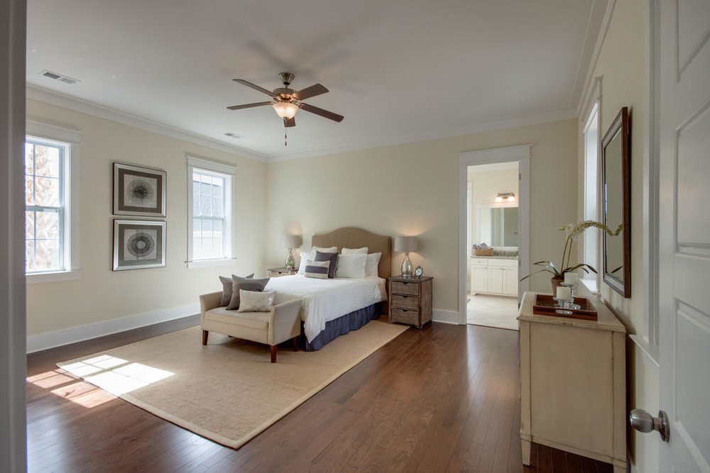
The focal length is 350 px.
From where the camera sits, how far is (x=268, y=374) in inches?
125

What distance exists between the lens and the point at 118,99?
4074mm

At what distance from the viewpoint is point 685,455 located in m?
0.68

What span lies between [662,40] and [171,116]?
16.8ft

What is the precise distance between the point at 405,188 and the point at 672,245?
15.7 ft

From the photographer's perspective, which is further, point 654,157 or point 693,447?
point 654,157

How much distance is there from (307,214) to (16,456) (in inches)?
232

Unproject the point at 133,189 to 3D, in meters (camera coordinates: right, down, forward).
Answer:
(-3.01, -0.64, 4.70)

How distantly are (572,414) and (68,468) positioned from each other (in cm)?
283

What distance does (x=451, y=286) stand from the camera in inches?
201

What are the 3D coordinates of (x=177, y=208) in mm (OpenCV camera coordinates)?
(-2712, -424, 5285)

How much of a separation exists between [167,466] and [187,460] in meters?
0.10

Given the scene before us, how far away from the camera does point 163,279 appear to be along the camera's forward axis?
511cm

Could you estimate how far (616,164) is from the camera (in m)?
2.07

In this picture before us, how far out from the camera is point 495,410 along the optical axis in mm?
2590

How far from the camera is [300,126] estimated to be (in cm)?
506

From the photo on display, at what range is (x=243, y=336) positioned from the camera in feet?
12.1

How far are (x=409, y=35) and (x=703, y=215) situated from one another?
261cm

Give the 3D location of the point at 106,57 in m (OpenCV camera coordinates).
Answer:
(-2.23, -1.60, 3.10)

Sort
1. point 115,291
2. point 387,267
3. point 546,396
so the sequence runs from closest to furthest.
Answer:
point 546,396
point 115,291
point 387,267

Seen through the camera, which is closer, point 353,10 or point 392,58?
point 353,10

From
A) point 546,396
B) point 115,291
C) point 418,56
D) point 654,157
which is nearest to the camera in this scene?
point 654,157

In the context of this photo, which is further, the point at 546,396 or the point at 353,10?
the point at 353,10
